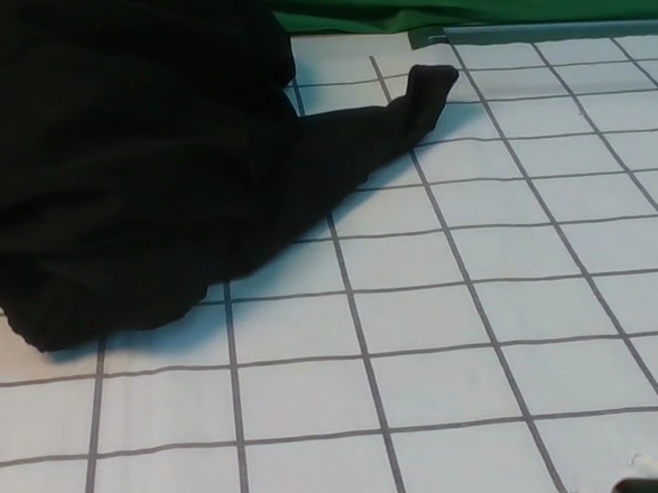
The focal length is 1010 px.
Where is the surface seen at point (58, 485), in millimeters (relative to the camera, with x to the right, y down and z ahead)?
(-81, 72, 299)

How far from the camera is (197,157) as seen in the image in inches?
14.44

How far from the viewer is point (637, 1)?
2.016ft

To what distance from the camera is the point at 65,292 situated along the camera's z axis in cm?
34.2

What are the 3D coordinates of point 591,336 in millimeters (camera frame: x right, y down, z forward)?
(93, 32, 361)

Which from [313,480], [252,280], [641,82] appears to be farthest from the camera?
[641,82]

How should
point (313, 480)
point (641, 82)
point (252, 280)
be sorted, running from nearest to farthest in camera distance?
point (313, 480) → point (252, 280) → point (641, 82)

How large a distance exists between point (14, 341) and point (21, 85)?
0.091m

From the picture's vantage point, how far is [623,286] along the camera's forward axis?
388 millimetres

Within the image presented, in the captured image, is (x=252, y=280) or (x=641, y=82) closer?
(x=252, y=280)

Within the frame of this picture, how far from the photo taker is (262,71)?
46.7cm

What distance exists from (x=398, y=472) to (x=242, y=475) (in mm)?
47

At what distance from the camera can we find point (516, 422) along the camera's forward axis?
323 mm

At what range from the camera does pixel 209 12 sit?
0.448 m

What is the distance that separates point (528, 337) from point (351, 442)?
0.275ft

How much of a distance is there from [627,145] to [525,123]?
0.163 feet

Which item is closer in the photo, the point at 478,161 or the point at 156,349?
the point at 156,349

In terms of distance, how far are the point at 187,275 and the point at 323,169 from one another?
0.107 metres

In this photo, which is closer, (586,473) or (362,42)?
(586,473)

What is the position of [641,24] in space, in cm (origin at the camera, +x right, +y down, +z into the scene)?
(18.6, -13.3, 61.6)

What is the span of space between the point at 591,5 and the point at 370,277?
304mm

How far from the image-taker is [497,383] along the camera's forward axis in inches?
13.37

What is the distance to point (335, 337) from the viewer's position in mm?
361
